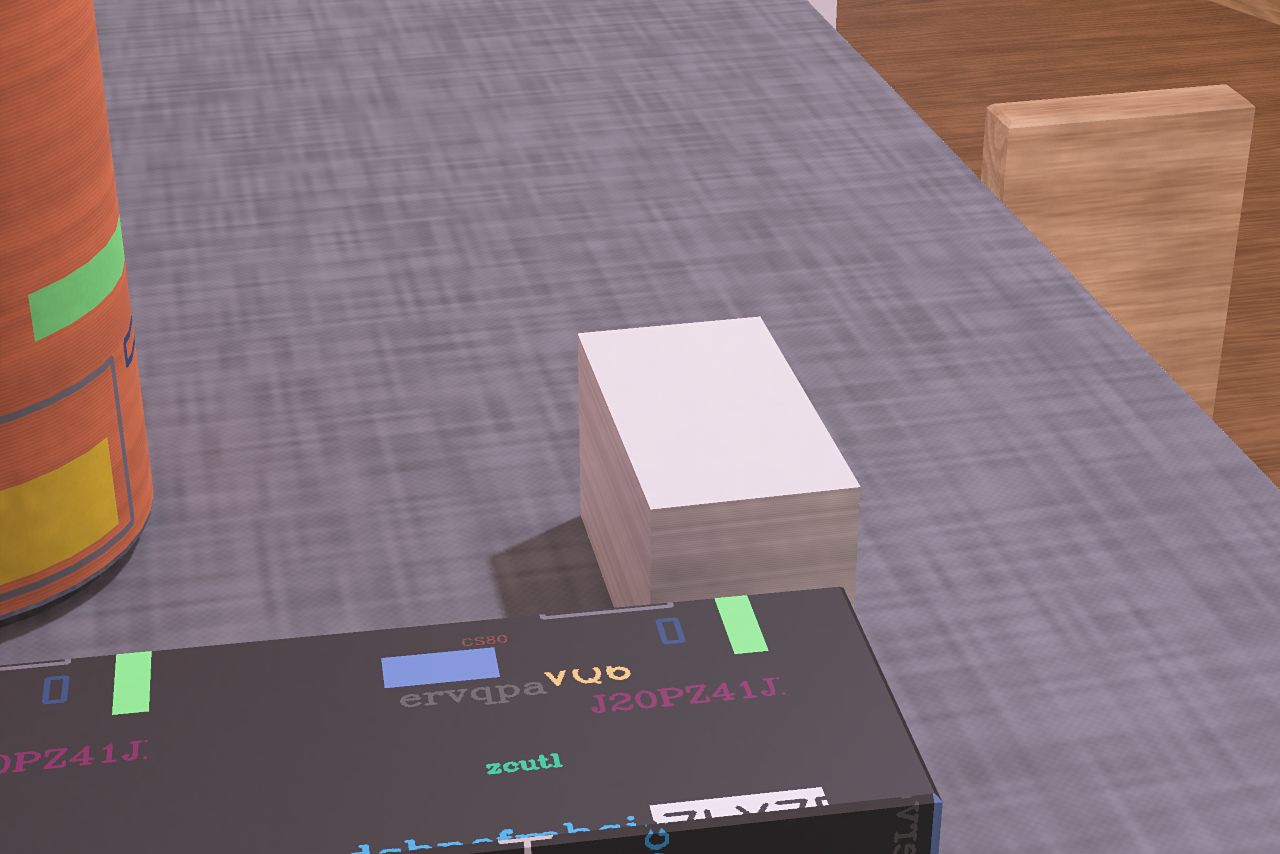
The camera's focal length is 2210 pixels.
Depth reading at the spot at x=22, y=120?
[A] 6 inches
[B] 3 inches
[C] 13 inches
C
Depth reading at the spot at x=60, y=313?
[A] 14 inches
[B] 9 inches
A
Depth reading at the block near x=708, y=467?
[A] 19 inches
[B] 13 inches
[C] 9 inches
B
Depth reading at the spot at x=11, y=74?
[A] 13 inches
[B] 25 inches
A
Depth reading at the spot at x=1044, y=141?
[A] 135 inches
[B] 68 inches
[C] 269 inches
B
